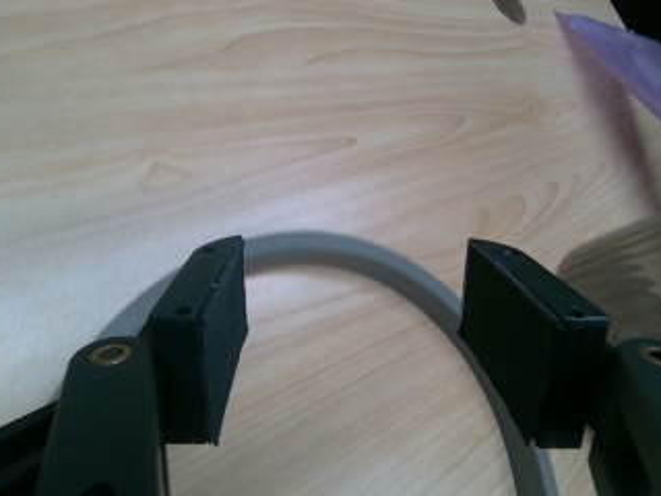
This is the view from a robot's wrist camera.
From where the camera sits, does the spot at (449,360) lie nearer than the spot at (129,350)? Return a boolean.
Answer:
False
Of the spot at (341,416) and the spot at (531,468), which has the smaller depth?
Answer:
The spot at (341,416)
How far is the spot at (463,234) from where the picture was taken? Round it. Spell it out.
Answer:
Twenty-five centimetres
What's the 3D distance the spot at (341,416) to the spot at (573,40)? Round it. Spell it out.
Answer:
Forty-four centimetres
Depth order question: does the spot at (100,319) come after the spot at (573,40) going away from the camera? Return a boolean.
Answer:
False
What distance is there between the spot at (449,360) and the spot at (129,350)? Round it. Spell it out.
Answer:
Seventeen centimetres
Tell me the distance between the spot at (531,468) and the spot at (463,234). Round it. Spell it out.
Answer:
Twelve centimetres
